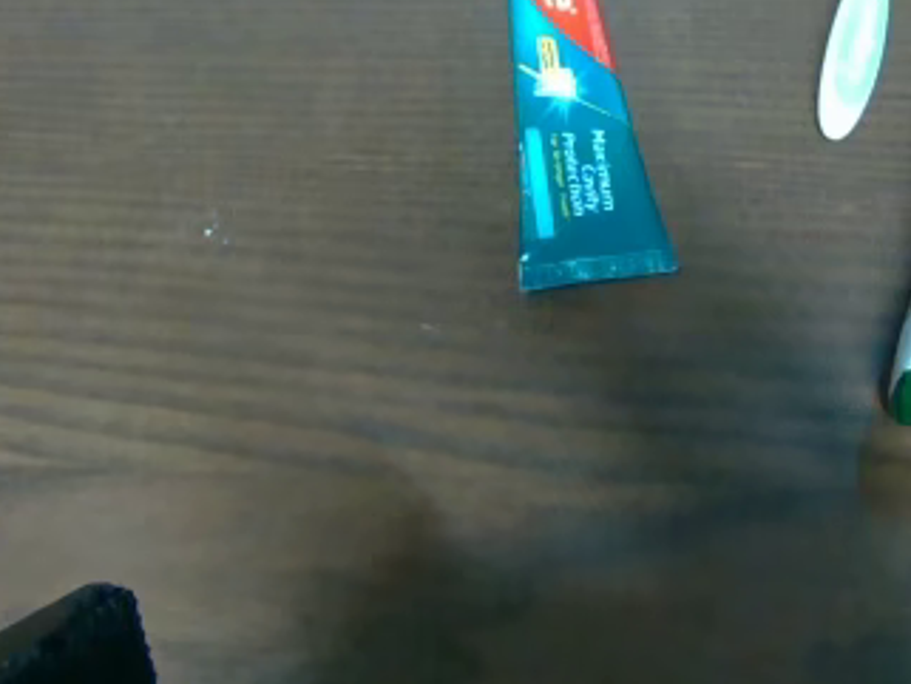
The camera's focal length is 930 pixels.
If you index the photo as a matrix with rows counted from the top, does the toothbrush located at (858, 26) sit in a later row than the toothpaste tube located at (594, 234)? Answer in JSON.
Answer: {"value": "no"}
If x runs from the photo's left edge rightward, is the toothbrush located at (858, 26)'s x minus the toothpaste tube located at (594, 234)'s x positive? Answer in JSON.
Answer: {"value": "yes"}
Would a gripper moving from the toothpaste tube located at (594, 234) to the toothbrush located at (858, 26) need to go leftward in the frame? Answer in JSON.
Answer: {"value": "no"}
